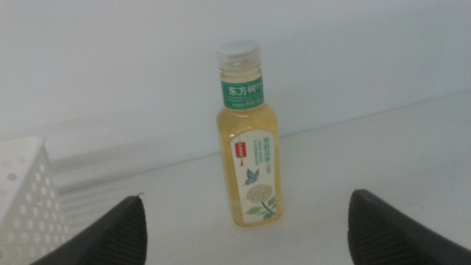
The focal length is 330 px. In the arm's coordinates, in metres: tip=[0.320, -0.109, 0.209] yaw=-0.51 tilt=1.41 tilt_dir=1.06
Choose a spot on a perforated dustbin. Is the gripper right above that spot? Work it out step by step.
Perforated dustbin: at (22, 199)
Going straight down, the gripper lands: below the image
Error right in the image ≈ -0.190 m
Error up in the image ≈ 0.131 m
Image right, in the arm's axes = (cos(yaw), sin(yaw)) = (cos(-0.51), sin(-0.51)) = (0.873, -0.488)
Image up, in the arm's axes = (-sin(yaw), cos(yaw)) = (0.488, 0.873)
Move = error right × image right + error up × image up = -0.190 × (0.873, -0.488) + 0.131 × (0.488, 0.873) = (-0.102, 0.207) m
New position = tip + move = (0.320, -0.109) + (-0.102, 0.207) = (0.218, 0.098) m
Distance to move = √((-0.102)² + 0.207²) = 0.231 m
Lined up (within 0.02 m)? 0.231 ≥ 0.02, so no
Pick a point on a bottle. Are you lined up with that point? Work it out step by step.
Bottle: at (249, 148)
Going straight down, the gripper lands: below the image
Error right in the image ≈ 0.006 m
Error up in the image ≈ 0.194 m
Image right, in the arm's axes = (cos(yaw), sin(yaw)) = (cos(-0.51), sin(-0.51)) = (0.873, -0.488)
Image up, in the arm's axes = (-sin(yaw), cos(yaw)) = (0.488, 0.873)
Move = error right × image right + error up × image up = 0.006 × (0.873, -0.488) + 0.194 × (0.488, 0.873) = (0.100, 0.166) m
New position = tip + move = (0.320, -0.109) + (0.100, 0.166) = (0.420, 0.057) m
Distance to move = √(0.100² + 0.166²) = 0.194 m
Lined up (within 0.02 m)? 0.194 ≥ 0.02, so no
